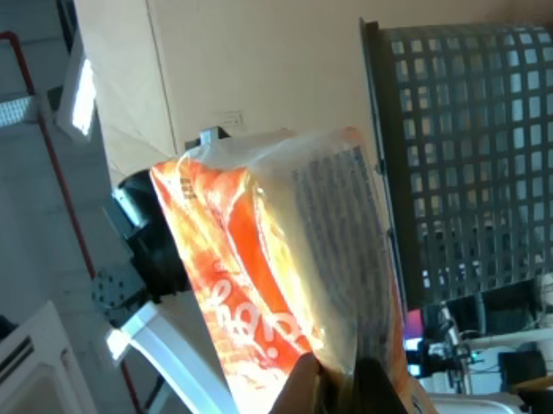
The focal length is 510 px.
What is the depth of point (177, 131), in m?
1.03
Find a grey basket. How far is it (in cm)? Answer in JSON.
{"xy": [465, 79], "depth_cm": 62.4}
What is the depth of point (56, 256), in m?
3.08
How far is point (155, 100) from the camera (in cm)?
101.8
